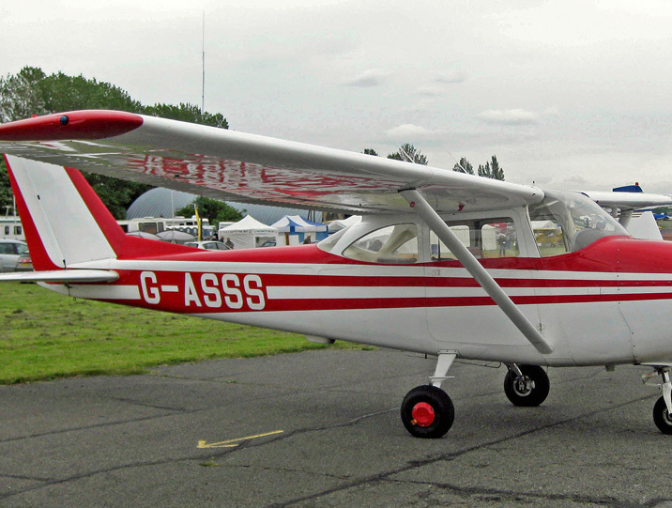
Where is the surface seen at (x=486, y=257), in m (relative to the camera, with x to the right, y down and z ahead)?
(1.38, 0.03, 7.54)

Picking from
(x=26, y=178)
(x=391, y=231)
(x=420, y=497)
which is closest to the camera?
(x=420, y=497)

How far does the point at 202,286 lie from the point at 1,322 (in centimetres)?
1010

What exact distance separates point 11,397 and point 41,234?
6.36ft

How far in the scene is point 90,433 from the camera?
7551 mm

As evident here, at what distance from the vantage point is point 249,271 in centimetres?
881

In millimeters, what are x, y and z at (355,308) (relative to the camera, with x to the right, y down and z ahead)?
(191, 537, 8162)

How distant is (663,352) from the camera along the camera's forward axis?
677 cm

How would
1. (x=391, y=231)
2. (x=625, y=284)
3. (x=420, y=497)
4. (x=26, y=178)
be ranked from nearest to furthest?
(x=420, y=497)
(x=625, y=284)
(x=391, y=231)
(x=26, y=178)

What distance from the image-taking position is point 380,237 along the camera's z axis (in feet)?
26.8

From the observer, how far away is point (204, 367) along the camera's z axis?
1156cm

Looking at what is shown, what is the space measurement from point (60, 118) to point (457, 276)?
161 inches

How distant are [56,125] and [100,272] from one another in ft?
17.6

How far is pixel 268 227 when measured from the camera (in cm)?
4961

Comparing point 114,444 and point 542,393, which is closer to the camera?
point 114,444

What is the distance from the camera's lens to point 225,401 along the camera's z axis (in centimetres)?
903

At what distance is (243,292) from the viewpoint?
8851 millimetres

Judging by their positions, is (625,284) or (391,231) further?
(391,231)

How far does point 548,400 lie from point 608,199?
4121 mm

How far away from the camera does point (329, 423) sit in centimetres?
784

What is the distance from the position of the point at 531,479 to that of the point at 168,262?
5.16 m

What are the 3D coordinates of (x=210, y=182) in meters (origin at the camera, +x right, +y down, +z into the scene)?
(-1.07, -0.61, 7.14)

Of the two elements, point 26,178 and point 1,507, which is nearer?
point 1,507
